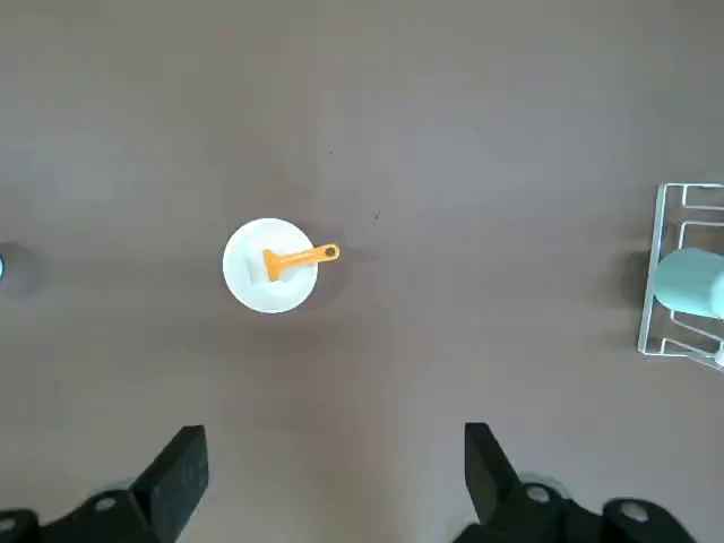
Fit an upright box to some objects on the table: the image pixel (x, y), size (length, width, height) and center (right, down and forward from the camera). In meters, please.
white plate: [244, 272]; [0.119, 0.112, 0.037]; [-0.118, -0.009, 0.573] m

